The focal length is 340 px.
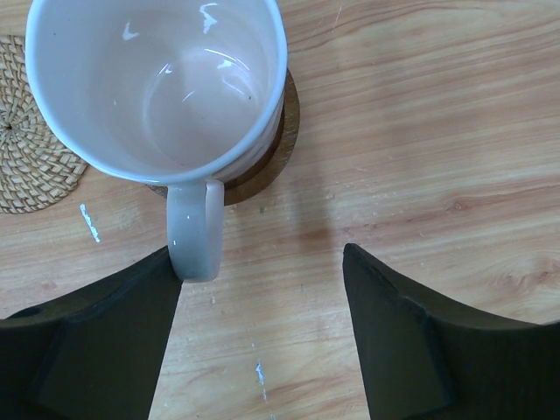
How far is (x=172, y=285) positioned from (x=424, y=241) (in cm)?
15.5

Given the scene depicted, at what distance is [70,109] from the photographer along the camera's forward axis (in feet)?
0.405

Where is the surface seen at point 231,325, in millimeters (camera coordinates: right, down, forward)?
(-29, 74, 213)

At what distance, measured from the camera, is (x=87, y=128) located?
129 mm

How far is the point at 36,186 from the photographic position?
20.5cm

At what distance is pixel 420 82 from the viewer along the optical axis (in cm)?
20.9

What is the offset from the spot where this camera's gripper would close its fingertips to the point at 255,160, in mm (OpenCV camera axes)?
(-5, -44, 25)

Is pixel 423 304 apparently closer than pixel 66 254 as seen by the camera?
Yes

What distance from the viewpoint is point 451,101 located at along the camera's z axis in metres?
0.210

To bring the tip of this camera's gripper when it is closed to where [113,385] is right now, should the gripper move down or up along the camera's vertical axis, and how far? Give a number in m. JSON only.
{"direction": "down", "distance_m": 0.026}

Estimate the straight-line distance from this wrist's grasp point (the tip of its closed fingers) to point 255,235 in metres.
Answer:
0.063

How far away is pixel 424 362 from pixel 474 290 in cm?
17.3

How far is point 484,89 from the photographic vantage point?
209mm

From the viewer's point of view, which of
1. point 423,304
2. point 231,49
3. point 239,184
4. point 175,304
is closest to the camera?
point 423,304

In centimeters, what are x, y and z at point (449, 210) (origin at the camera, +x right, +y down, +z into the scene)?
(10.7, 0.2, 21.2)

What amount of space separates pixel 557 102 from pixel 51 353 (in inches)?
10.94

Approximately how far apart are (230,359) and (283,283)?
0.058 m

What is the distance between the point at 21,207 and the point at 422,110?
254 mm

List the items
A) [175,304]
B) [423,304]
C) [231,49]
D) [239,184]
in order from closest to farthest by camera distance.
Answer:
[423,304]
[175,304]
[231,49]
[239,184]

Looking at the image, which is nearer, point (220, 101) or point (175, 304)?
point (175, 304)

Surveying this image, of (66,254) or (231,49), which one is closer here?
(231,49)

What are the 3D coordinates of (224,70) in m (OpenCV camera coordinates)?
(-0.031, -0.080, 0.197)

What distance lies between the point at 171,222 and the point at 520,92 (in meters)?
0.222

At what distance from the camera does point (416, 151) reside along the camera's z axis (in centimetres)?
21.0

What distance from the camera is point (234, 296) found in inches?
8.36

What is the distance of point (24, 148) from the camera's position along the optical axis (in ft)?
0.669

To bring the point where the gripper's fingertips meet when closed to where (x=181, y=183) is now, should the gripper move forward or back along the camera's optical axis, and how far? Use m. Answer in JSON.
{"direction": "back", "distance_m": 0.030}
